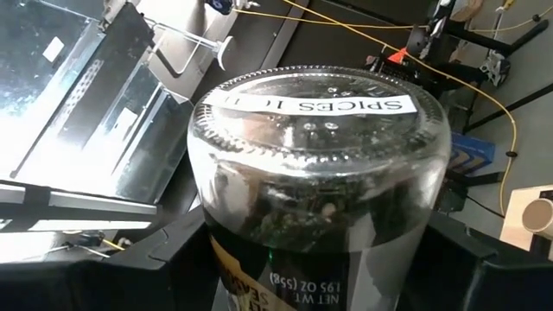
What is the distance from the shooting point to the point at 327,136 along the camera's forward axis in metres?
0.066

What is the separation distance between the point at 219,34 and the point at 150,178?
201.8cm

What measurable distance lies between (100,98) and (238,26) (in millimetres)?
2390

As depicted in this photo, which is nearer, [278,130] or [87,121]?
[278,130]

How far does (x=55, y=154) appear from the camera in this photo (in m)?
1.654

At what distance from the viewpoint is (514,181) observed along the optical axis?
1968mm

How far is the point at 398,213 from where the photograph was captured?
0.061 metres

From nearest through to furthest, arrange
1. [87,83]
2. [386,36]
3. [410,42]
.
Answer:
[87,83], [410,42], [386,36]

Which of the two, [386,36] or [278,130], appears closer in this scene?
[278,130]

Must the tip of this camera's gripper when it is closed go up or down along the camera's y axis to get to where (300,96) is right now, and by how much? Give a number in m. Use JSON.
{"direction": "up", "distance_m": 0.036}

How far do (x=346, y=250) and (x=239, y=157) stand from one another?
0.102 feet

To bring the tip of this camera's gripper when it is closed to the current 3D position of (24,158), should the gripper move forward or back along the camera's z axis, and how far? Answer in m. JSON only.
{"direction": "forward", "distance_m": 1.379}

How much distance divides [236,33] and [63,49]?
2391mm

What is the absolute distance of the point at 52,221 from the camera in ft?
4.303

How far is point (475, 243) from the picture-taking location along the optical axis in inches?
2.58

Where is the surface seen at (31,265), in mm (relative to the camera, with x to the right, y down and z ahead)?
(-32, 14, 36)

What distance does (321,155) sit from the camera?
2.37 inches

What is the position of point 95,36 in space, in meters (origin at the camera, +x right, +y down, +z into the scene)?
(-1.155, -0.739, 1.719)

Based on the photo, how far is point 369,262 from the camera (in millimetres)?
64

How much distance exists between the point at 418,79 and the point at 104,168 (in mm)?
2558

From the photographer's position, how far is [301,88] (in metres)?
0.085

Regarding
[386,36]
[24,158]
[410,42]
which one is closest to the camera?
[24,158]

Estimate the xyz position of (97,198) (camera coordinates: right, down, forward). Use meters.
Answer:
(-1.048, 0.238, 1.578)

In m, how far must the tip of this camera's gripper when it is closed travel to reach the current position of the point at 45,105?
1.994

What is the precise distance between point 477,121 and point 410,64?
41.65 inches

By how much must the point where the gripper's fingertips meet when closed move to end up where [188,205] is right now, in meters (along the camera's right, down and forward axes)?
(-1.142, 0.576, 3.296)
